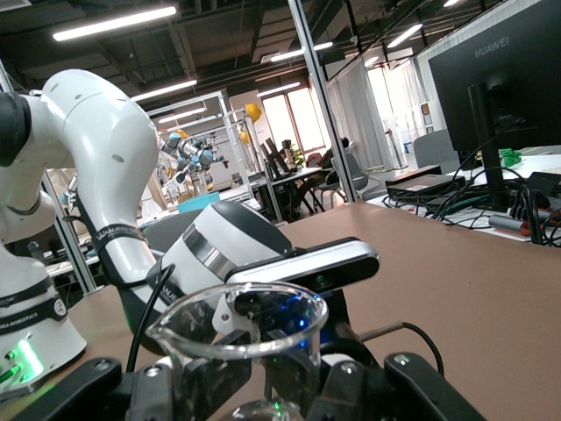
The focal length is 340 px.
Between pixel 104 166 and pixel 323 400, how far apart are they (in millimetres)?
413

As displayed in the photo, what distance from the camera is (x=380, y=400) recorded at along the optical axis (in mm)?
97

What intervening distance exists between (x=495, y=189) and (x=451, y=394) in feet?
3.119

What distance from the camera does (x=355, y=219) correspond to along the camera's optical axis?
47.34 inches

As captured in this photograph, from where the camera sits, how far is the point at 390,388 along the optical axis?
0.329ft

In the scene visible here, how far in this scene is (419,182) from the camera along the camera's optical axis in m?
1.259

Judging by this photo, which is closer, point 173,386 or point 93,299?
point 173,386

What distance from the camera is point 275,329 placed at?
14.2 cm

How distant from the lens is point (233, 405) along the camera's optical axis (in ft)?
0.337

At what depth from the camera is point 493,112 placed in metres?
0.911

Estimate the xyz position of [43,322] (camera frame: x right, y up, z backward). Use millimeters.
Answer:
(-504, -233, -708)

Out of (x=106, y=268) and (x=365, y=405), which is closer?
(x=365, y=405)

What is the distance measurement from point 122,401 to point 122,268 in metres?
0.301

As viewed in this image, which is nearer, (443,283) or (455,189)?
(443,283)

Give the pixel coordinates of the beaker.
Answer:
[238,329]

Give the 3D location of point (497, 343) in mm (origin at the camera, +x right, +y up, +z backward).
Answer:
(268, -164, -419)

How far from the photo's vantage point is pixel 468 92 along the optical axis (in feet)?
2.922

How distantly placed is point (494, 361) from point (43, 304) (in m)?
0.820
